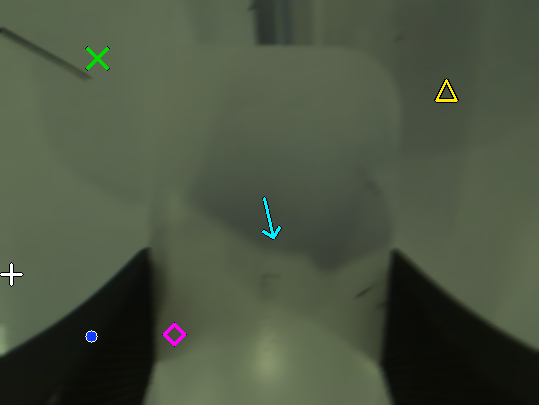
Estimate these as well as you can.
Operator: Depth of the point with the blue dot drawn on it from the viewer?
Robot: approximately 7.5 cm
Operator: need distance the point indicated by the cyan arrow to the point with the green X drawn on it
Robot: approximately 13.7 cm
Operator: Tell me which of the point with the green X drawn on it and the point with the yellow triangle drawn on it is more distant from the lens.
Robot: the point with the yellow triangle drawn on it
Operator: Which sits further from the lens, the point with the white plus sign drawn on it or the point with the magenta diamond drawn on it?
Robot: the point with the white plus sign drawn on it
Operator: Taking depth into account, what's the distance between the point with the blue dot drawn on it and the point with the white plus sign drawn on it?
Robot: approximately 17.2 cm
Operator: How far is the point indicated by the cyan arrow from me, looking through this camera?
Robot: approximately 10.3 cm
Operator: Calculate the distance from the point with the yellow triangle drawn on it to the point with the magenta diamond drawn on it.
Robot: approximately 18.5 cm
